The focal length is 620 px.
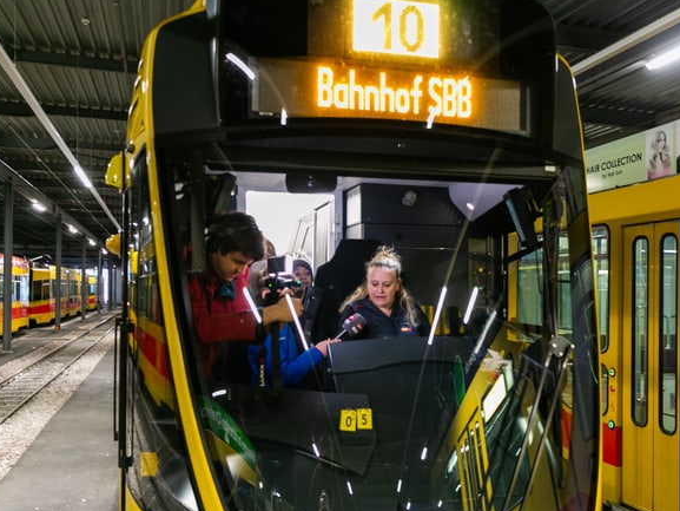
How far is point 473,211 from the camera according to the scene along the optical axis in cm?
294

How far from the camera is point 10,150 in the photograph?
15.4 metres

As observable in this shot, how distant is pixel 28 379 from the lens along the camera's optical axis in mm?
12371

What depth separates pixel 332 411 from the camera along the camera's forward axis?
2.59m

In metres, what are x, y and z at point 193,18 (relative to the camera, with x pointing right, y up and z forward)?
(-0.54, 0.88, 2.29)

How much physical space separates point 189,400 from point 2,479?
207 inches

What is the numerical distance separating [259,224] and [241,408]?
2.49 ft

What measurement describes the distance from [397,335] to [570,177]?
1107mm

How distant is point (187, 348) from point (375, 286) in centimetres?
122

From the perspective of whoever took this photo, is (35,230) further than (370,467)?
Yes

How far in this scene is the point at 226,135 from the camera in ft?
7.16

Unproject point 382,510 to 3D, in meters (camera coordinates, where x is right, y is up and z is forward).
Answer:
(0.16, -0.97, 2.36)

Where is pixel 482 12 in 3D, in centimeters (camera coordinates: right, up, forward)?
(55, 94, 237)

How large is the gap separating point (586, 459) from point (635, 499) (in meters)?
2.42

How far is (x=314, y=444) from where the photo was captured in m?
2.50

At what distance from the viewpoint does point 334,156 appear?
91.6 inches

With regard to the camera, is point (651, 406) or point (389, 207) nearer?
point (389, 207)

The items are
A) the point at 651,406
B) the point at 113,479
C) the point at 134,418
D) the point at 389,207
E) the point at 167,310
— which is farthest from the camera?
the point at 113,479

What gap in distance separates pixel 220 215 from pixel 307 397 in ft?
2.80

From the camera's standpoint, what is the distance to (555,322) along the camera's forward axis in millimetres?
2535

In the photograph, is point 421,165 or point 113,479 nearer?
point 421,165

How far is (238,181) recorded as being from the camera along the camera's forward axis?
2384 millimetres

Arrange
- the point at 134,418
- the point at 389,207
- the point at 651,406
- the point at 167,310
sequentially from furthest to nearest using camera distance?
the point at 651,406
the point at 389,207
the point at 134,418
the point at 167,310
